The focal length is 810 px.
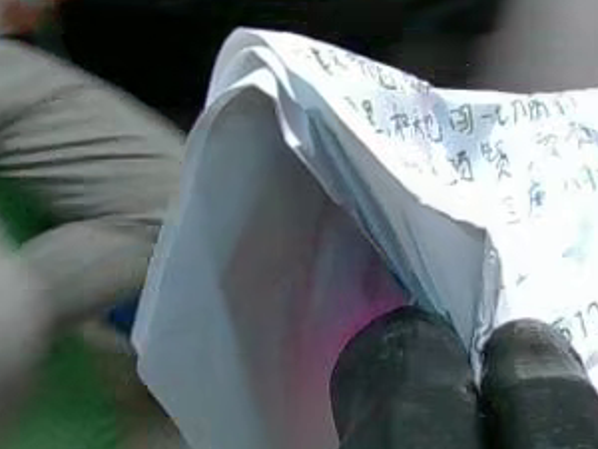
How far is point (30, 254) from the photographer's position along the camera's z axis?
0.962m

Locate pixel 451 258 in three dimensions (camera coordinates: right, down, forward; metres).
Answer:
(0.019, 0.004, 0.098)

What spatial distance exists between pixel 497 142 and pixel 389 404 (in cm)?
7.0

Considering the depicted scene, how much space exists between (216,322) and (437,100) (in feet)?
0.164

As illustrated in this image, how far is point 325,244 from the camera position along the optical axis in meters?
0.106

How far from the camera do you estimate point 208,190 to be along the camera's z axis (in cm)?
10.4

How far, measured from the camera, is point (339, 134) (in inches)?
3.82

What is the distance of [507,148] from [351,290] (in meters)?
0.041

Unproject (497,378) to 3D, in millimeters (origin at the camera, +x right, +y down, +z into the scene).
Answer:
(20, 15, 78)

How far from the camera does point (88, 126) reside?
1003 mm

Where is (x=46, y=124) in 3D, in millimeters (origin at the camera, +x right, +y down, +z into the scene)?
(-286, -111, 996)

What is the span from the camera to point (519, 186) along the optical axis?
12.7 cm

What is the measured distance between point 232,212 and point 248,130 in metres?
0.011

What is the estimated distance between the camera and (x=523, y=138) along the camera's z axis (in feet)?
0.435

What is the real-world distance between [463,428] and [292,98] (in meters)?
0.046

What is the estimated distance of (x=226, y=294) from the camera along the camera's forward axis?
0.352 ft

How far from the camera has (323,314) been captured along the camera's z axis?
0.356 feet
